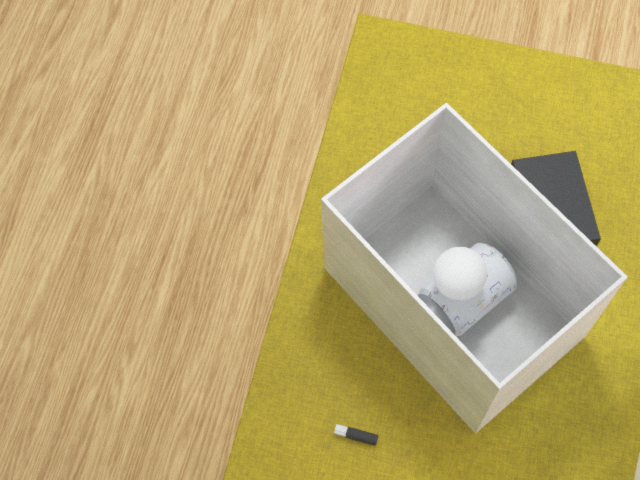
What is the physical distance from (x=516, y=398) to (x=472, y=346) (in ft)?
0.29

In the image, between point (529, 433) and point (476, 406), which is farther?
point (529, 433)

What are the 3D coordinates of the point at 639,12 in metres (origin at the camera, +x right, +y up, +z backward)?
(0.814, 0.580, -2.606)

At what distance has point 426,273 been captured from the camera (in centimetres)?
139.5

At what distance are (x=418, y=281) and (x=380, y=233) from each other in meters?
0.09

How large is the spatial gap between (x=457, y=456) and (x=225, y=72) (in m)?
1.50

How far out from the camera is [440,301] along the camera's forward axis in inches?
51.02

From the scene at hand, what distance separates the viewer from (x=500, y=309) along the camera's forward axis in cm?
137.2

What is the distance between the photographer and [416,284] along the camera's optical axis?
138.9 cm

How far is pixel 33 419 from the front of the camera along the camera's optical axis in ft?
7.29

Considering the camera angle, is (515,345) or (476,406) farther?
(515,345)

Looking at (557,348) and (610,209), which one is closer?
(557,348)

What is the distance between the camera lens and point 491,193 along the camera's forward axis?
130.0cm

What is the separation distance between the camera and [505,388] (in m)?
1.15

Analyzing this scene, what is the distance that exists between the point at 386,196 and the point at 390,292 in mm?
176

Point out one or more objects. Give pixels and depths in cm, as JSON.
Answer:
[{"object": "ball", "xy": [460, 273], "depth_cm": 124.1}]

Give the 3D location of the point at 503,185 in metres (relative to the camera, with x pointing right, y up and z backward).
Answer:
(0.225, 0.067, -1.256)

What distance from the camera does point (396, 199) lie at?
138.2 centimetres
